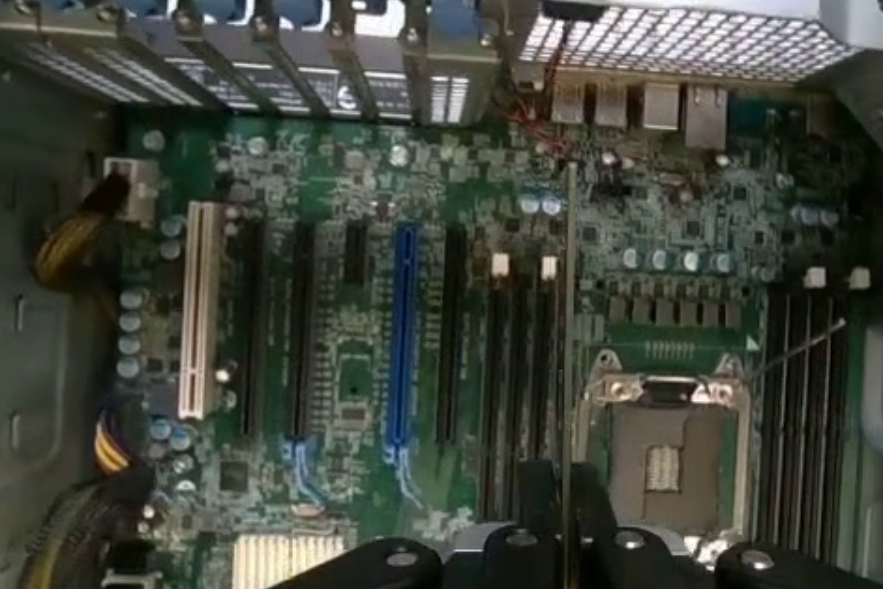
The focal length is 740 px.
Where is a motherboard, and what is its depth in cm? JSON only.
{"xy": [377, 314], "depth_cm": 31.2}
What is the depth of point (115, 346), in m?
0.300
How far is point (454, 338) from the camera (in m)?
0.308
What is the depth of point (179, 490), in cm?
30.3
